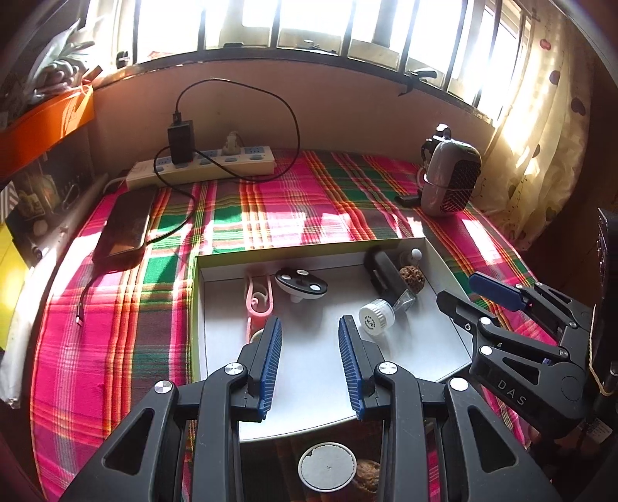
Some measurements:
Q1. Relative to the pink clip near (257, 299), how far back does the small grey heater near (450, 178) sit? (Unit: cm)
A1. 10.2

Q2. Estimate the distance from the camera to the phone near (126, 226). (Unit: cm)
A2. 22.9

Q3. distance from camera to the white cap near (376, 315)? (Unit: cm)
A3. 18.0

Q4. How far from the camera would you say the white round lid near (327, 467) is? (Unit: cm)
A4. 9.8

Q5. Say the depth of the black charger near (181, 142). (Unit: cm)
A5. 30.2

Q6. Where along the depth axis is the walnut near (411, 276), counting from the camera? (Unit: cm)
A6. 22.1

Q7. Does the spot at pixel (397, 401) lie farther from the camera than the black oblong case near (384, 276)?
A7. no

